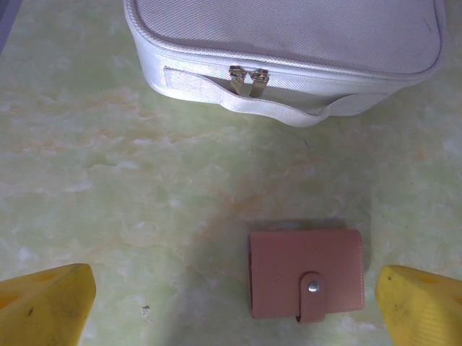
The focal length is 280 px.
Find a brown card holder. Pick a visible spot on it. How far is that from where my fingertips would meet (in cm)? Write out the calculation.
Where the fingertips would meet: at (234, 261), depth ≈ 9.5 cm
Brown card holder: at (307, 273), depth ≈ 24.8 cm
Ahead = object depth − fingertip depth = 24.8 − 9.5 = 15.3 cm
Right of the fingertips ≈ 6.6 cm
Down from the fingertips ≈ 5.9 cm
Total distance = √(ahead² + right² + down²) = √(15.3² + 6.6² + 5.9²) = 17.7 cm
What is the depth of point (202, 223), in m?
0.266
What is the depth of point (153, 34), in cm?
19.1
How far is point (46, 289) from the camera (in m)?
0.073
